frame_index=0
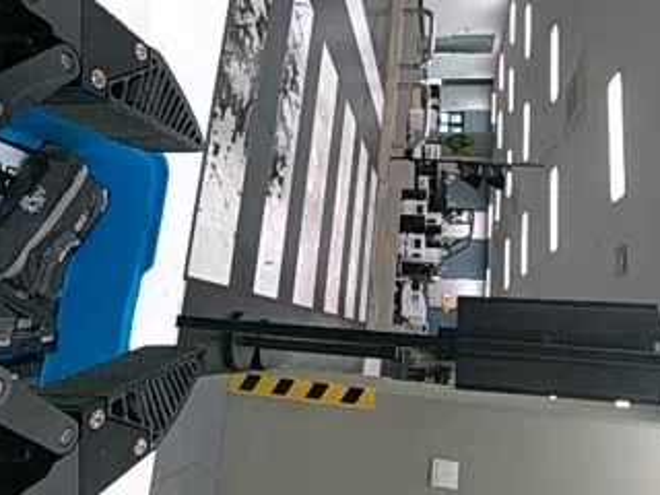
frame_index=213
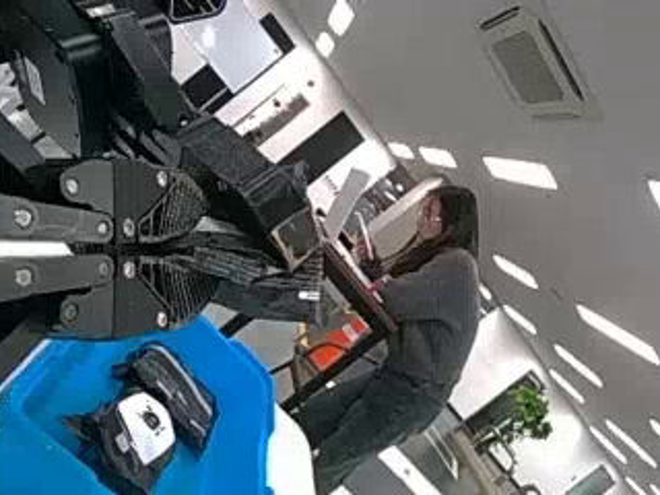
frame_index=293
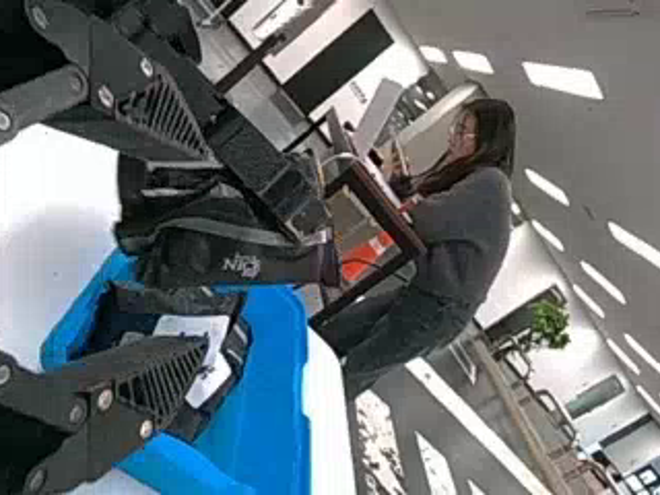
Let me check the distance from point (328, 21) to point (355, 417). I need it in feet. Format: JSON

{"estimate_ft": 19.2}

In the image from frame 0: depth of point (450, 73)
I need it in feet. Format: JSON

{"estimate_ft": 25.7}

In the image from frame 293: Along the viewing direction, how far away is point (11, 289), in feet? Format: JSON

{"estimate_ft": 1.2}

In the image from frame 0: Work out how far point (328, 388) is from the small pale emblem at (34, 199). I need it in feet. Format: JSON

{"estimate_ft": 7.0}

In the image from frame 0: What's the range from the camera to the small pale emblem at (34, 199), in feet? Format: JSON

{"estimate_ft": 1.1}

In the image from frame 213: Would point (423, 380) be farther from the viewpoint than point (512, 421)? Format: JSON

{"estimate": false}

